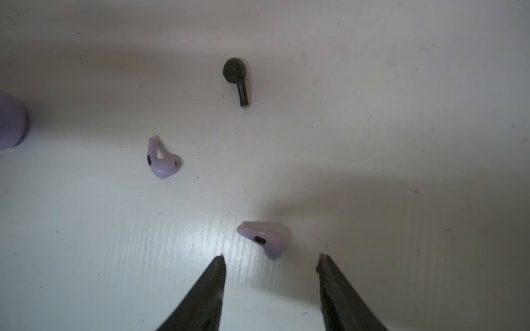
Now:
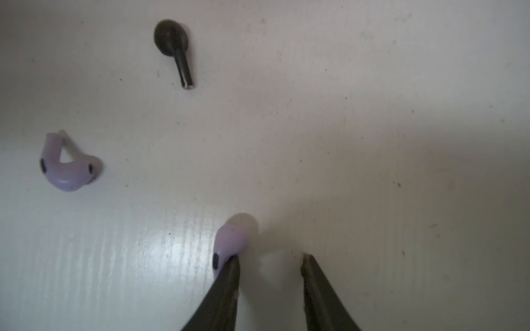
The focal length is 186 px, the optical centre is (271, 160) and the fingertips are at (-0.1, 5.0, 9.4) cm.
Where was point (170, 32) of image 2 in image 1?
[236, 67]
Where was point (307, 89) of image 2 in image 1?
[338, 108]
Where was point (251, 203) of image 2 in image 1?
[287, 198]
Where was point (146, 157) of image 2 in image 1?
[212, 158]
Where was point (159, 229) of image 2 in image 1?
[219, 211]
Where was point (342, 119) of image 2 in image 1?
[367, 133]
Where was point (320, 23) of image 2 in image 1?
[351, 54]
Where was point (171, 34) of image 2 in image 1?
[236, 69]
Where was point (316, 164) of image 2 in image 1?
[343, 170]
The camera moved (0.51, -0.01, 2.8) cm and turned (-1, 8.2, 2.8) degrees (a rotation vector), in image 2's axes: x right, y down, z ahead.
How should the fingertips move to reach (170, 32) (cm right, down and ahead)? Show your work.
Same point in image 1: (236, 67)
Lens distortion: small
Corrected for the turn = (236, 67) rotated by (1, -8.2, -2.8) degrees = (202, 62)
Disparity in x = 202 - 170 = 32 px
Pixels from centre = 202 - 271 = -69 px
Depth = (focal length · move right - pixels from centre · move ahead) / disparity = (186 · 0.51 - (-69) · 2.8) / 32 = (94.86 - (-193.2)) / 32 = 288.06 / 32 = 9.0 cm
Right of the camera ≈ -4.9 cm
Down from the camera ≈ -5.8 cm
From the fingertips = (right, down, depth) - fingertips = (-4.9, -5.8, 9.0) - (-0.1, 5.0, 9.4) = (-4.8, -10.8, -0.4) cm
Between the fingers? no
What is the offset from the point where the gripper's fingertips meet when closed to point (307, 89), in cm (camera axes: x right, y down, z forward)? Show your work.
Same point in image 1: (338, 108)
Lens distortion: small
Corrected for the turn = (338, 108) rotated by (1, -8.2, -2.8) degrees = (307, 104)
Disparity in y = 104 - 89 = 15 px
Pixels from centre = 104 - 160 = -56 px
Depth = (focal length · move down - pixels from centre · move ahead) / disparity = (186 · (-0.01) - (-56) · 2.8) / 15 = (-1.86 - (-156.8)) / 15 = 154.94 / 15 = 10.3 cm
Right of the camera ≈ 2.0 cm
Down from the camera ≈ -3.7 cm
From the fingertips = (right, down, depth) - fingertips = (2.0, -3.7, 10.3) - (-0.1, 5.0, 9.4) = (2.1, -8.7, 0.9) cm
Between the fingers? no
